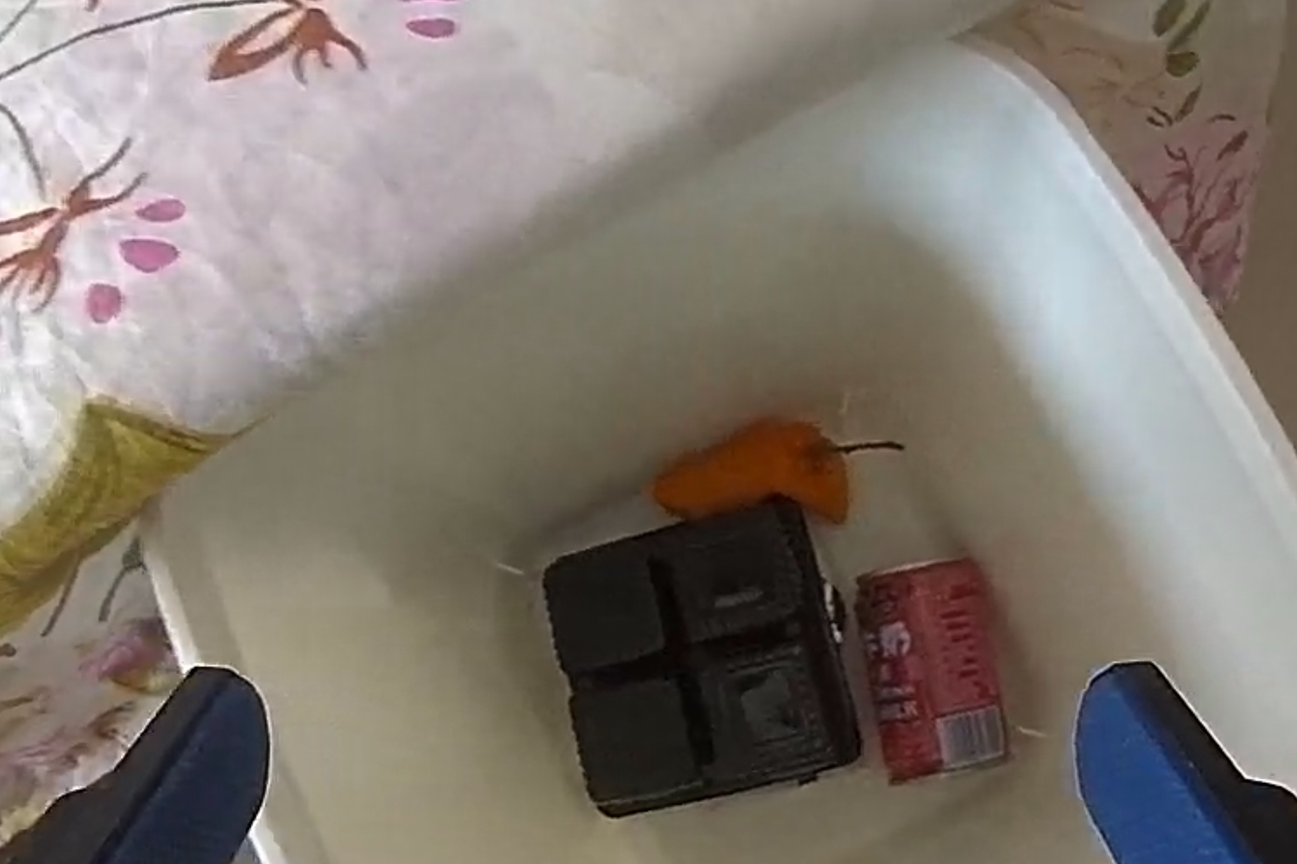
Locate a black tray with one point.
(705, 658)
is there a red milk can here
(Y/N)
Y.
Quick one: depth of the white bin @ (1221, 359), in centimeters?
20.1
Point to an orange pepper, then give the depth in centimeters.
(757, 466), 43.8 centimetres
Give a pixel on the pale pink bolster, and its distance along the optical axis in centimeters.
Pale pink bolster not found.
